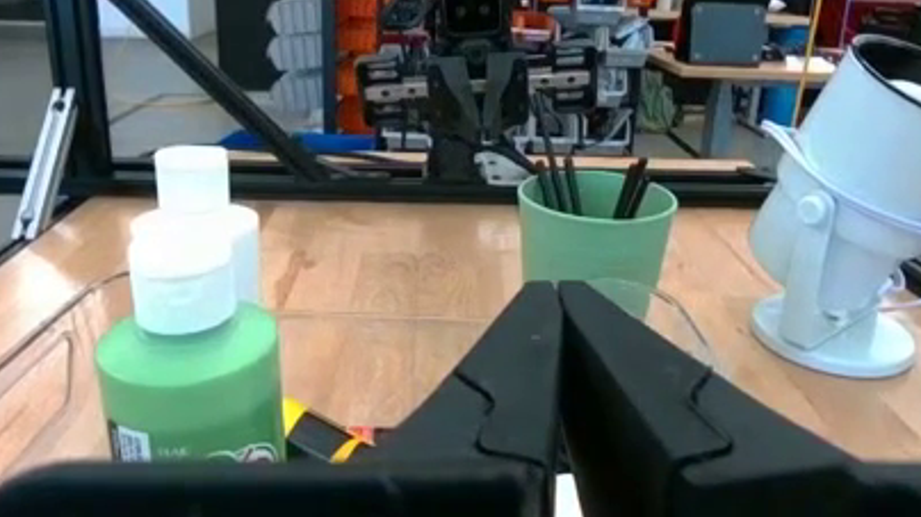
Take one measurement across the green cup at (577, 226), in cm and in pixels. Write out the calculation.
Actual size ≈ 7.6 cm
Endpoints: (521, 223), (669, 232)
Size in pixels = √((669 − 521)² + (232 − 223)²) = 148 px
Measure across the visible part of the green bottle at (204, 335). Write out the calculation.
Actual size ≈ 4.7 cm
Endpoints: (103, 335), (276, 335)
Size in pixels = 276 − 103 = 173 px
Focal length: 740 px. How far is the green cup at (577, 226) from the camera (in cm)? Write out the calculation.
Depth = focal length × actual size ÷ size in pixels = 740 × 7.6 ÷ 148 = 38.0 cm
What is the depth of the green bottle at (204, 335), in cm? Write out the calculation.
Depth = focal length × actual size ÷ size in pixels = 740 × 4.7 ÷ 173 = 20.1 cm
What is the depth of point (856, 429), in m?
0.403
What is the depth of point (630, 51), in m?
2.064
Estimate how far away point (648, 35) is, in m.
2.120
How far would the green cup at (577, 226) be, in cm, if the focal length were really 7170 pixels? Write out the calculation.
Depth = focal length × actual size ÷ size in pixels = 7170 × 7.6 ÷ 148 = 368.2 cm
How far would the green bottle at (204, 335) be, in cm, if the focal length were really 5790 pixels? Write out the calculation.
Depth = focal length × actual size ÷ size in pixels = 5790 × 4.7 ÷ 173 = 157.3 cm
